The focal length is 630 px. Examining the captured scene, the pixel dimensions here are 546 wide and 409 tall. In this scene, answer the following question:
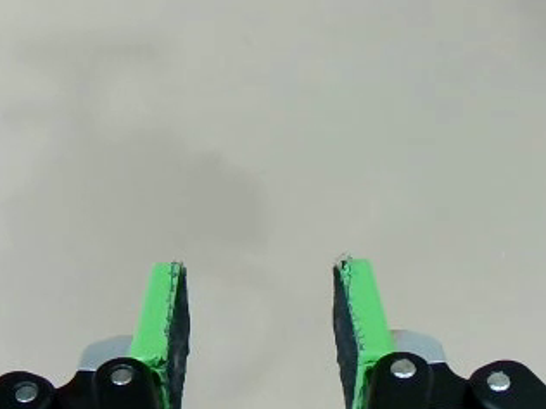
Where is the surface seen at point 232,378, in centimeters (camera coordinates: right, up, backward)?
(-2.4, -11.0, -38.3)

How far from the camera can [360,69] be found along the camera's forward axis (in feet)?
1.100

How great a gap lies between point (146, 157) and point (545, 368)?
0.302 m

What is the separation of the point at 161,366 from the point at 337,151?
24.2 cm

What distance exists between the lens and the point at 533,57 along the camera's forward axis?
0.340 meters

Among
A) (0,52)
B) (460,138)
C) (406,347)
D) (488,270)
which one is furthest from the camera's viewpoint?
(488,270)

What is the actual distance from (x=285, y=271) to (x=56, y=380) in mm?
164

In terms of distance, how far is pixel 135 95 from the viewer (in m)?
0.330

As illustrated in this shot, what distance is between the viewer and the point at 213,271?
0.362m

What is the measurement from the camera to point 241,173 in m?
0.347

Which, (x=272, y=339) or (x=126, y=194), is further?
(x=272, y=339)

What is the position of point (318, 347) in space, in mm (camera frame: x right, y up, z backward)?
(29, -89, -381)

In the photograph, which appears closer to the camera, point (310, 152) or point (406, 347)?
point (406, 347)

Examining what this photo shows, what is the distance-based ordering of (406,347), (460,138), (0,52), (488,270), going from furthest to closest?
1. (488,270)
2. (460,138)
3. (0,52)
4. (406,347)

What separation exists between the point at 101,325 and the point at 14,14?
0.622ft

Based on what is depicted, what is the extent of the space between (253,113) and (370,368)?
23.5cm

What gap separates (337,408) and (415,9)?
0.252m

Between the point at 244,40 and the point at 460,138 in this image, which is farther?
the point at 460,138

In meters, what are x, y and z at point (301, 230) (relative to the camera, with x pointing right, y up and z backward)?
(0.016, -0.015, -0.358)

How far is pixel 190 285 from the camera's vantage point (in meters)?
0.363

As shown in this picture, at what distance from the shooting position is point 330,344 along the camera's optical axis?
380 mm

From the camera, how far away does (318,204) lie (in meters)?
0.355

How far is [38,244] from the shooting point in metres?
0.350
